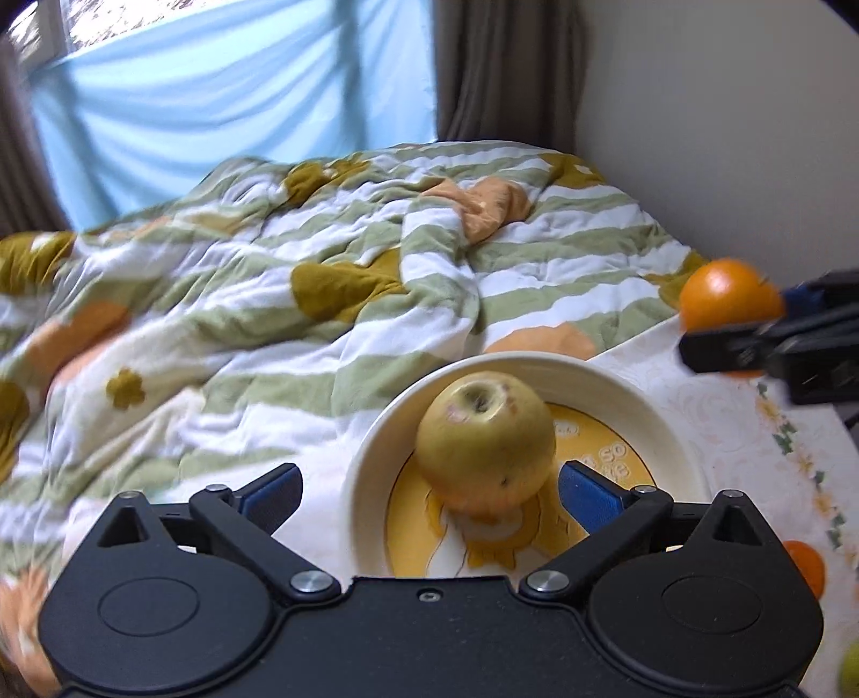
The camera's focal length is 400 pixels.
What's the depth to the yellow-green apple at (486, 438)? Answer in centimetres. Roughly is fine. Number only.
17
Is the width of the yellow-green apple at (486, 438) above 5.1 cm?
Yes
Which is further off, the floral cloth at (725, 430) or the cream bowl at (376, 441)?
floral cloth
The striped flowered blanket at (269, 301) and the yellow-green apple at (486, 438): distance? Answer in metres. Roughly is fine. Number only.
0.47
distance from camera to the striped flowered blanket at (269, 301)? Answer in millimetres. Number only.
544
